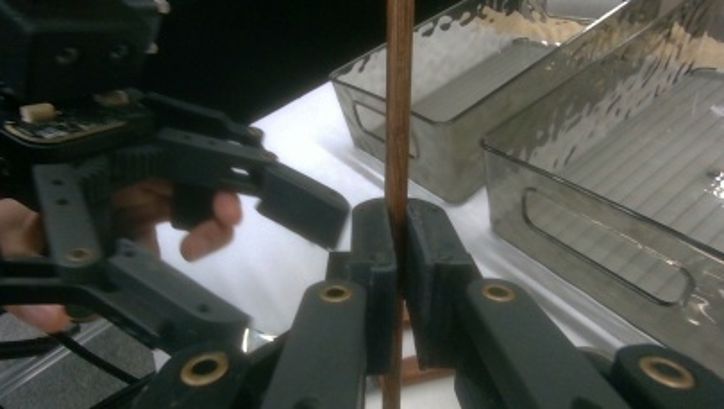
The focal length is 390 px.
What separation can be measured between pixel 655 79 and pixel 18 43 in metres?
0.39

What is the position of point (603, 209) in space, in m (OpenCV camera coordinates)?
(0.109, 0.002, 0.175)

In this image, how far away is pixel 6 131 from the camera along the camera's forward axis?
12.5 centimetres

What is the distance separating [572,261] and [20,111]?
25.6cm

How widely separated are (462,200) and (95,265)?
0.807ft

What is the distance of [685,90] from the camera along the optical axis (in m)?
0.32

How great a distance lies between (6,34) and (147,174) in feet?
0.20

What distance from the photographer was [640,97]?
1.011 feet

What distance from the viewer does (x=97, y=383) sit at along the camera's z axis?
1053mm

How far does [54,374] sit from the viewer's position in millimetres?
1112

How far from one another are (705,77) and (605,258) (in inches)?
8.68

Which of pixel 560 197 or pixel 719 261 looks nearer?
pixel 719 261

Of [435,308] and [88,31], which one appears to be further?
[88,31]

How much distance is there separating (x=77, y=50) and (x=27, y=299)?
8.9cm

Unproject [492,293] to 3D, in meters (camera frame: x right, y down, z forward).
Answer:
(0.023, 0.016, 0.068)

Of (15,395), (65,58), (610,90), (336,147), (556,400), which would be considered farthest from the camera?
(15,395)

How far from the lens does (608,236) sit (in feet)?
0.80

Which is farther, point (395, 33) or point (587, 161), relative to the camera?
point (587, 161)

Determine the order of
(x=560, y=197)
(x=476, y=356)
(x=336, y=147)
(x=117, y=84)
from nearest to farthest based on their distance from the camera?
(x=476, y=356) → (x=117, y=84) → (x=560, y=197) → (x=336, y=147)

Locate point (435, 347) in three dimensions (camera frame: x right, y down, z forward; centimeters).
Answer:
(1.5, 2.9, 7.7)

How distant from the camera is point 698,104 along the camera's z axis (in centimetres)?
30.7

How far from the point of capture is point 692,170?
262 mm

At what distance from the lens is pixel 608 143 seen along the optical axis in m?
0.30
